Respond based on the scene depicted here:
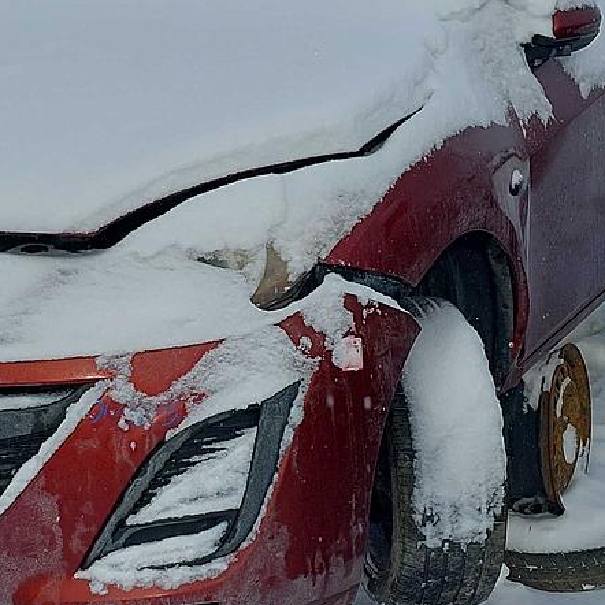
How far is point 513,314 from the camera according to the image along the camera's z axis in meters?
2.82

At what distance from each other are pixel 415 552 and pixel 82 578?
2.11ft

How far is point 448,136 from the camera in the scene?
2.51 metres

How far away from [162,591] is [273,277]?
49 centimetres

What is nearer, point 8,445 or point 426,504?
point 8,445

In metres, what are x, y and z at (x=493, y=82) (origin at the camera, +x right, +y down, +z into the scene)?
(0.37, -0.43, 2.81)

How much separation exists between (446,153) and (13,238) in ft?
2.61

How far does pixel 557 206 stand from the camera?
306cm

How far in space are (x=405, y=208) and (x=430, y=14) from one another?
66cm

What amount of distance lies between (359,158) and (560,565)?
115 cm

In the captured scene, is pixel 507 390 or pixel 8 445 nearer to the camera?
pixel 8 445

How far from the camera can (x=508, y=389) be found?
9.63 feet

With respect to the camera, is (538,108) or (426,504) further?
(538,108)

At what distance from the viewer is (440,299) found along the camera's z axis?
2559 millimetres

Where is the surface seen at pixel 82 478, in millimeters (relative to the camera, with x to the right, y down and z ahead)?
(-313, 252, 2001)

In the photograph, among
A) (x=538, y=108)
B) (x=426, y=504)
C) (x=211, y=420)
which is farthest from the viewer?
(x=538, y=108)

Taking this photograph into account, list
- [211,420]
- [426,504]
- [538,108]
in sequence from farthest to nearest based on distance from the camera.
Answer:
[538,108]
[426,504]
[211,420]

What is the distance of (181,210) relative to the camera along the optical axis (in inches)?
84.2

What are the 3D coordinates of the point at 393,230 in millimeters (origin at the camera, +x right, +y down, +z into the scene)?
(144, -115, 2280)

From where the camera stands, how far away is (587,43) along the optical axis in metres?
3.07

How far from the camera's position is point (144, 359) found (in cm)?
200

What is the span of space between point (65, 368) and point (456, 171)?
2.77ft

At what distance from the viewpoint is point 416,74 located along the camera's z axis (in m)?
2.53
